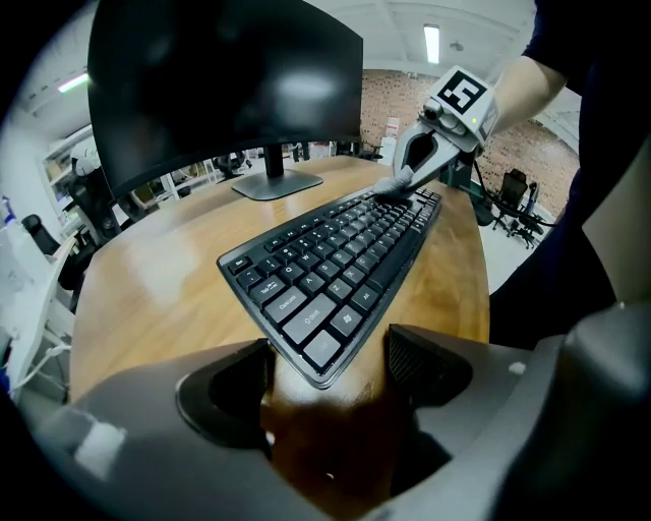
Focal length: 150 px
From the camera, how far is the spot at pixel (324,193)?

About 30.2cm.

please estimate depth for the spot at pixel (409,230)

About 19.0cm.

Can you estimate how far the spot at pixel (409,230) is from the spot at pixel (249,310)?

About 20.3cm.

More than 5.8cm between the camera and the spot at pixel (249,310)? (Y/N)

Y.

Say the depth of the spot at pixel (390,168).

About 56.4cm.

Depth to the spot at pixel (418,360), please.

About 7.0cm.

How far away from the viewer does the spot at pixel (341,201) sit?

About 23.0cm.

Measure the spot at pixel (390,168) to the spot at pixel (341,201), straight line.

About 49.6cm.

